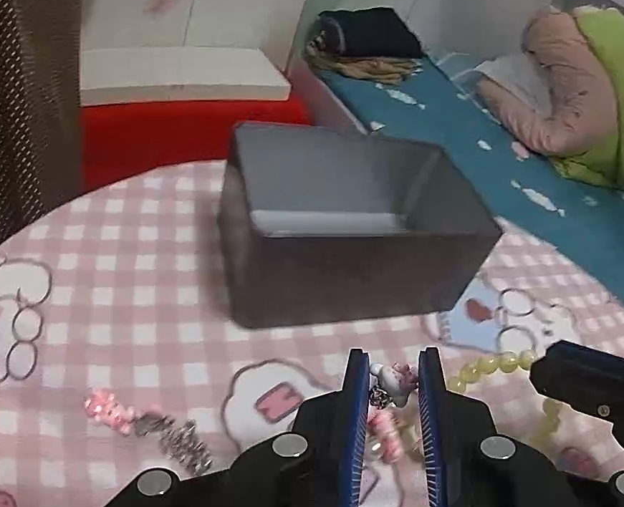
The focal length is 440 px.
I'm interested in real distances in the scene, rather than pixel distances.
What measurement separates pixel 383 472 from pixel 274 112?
1.17m

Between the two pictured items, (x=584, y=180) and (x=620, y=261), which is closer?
(x=620, y=261)

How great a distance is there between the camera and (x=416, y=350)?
0.817ft

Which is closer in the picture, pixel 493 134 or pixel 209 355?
pixel 209 355

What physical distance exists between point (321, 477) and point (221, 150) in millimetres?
1246

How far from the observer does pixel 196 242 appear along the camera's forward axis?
270 mm

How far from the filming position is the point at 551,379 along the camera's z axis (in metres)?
0.16

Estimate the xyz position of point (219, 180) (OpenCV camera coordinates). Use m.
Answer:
(-0.068, -0.052, 0.316)

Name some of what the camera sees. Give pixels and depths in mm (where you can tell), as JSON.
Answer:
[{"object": "small charm", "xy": [393, 379]}, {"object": "pink checked tablecloth", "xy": [123, 273], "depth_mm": 239}, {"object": "pink keychain", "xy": [137, 420], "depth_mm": 182}]

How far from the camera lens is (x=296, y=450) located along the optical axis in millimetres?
80

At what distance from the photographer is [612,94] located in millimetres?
1115

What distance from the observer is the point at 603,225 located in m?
1.08

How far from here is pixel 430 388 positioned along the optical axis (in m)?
0.10

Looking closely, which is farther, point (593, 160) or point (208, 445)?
point (593, 160)

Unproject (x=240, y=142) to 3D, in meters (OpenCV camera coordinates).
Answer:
(-0.044, -0.065, 0.254)

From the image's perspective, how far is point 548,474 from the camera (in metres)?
0.06

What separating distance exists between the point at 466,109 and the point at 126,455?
1.49m

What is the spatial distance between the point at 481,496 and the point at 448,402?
2.8 centimetres
